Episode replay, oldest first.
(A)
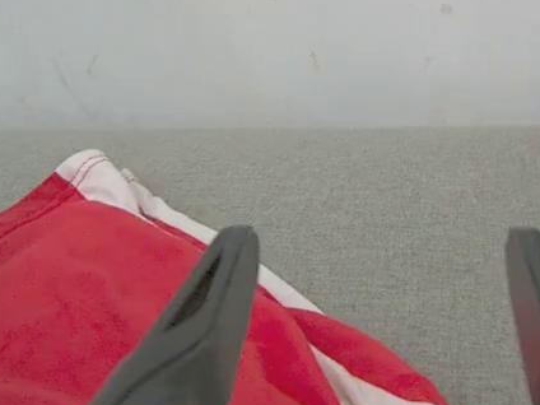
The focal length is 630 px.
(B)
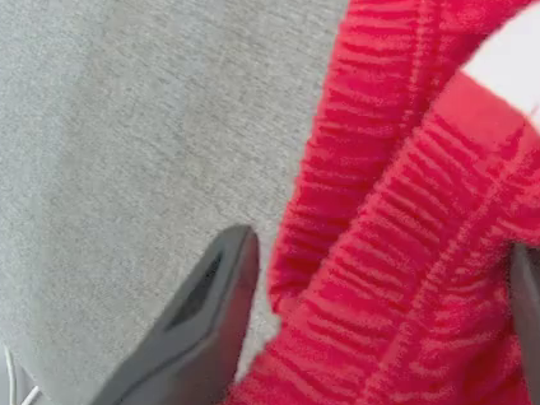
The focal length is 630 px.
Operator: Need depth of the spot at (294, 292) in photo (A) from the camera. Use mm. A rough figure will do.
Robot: 308 millimetres
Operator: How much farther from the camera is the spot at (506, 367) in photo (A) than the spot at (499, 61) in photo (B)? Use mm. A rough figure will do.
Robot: 177 millimetres
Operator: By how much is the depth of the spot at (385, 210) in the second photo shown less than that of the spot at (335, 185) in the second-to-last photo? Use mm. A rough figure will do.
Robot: 302 millimetres
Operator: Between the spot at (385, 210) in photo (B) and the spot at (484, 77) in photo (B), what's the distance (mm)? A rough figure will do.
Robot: 23 millimetres
